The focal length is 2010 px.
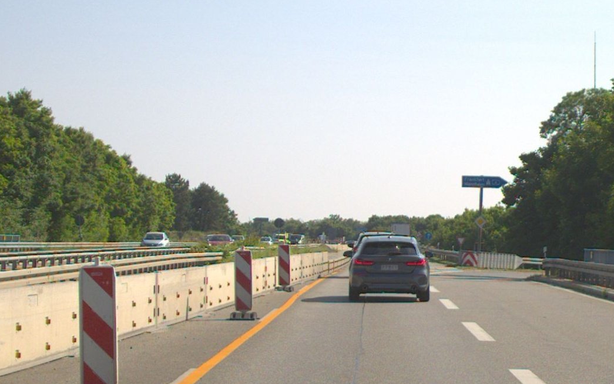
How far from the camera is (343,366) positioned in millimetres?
22344

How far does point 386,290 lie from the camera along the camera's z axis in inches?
1710

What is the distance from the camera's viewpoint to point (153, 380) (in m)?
19.9

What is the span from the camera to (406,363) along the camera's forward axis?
23141 millimetres

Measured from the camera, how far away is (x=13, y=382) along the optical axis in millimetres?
19409

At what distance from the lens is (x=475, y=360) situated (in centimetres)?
2396

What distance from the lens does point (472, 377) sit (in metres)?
21.1

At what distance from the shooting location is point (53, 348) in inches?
864

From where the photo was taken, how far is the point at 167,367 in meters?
21.9
